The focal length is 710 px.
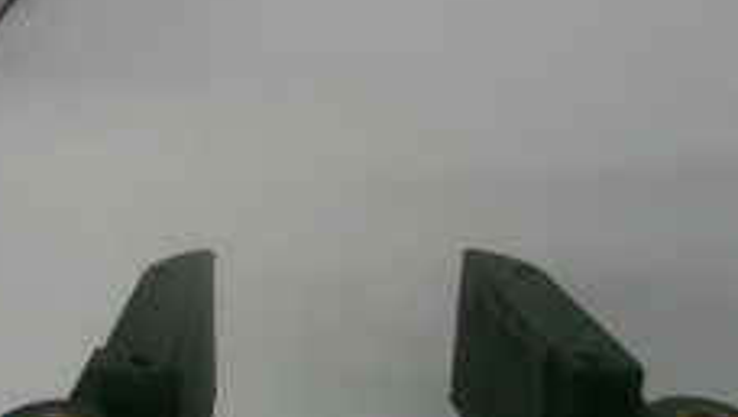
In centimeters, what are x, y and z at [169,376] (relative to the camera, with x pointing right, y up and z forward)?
(-2.1, -1.7, 7.0)

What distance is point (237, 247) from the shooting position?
0.164 metres

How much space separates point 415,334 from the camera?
0.135m

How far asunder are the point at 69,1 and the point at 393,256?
207 mm

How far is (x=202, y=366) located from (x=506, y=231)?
0.077m

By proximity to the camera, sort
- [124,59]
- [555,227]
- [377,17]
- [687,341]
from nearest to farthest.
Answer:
[687,341]
[555,227]
[377,17]
[124,59]

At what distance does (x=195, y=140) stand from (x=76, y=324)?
0.061 meters

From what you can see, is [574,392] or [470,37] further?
[470,37]

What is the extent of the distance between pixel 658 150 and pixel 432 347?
59 mm

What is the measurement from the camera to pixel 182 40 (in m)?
0.230

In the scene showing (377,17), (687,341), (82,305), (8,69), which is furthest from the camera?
(8,69)

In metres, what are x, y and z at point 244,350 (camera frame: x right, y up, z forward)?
(-0.026, -0.030, 0.145)

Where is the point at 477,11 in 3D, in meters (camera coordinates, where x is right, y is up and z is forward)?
(0.027, 0.050, 0.190)

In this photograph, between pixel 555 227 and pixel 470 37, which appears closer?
pixel 555 227

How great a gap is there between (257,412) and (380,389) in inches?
0.98

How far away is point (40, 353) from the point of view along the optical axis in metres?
0.162

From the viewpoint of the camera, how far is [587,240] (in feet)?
0.450

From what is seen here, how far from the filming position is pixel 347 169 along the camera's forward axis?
6.65 inches

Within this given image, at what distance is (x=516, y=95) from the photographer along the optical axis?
0.546ft

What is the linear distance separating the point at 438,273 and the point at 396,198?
0.075 ft

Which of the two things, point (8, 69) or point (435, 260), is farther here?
point (8, 69)

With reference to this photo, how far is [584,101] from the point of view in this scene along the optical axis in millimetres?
159

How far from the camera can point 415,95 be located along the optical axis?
177 millimetres
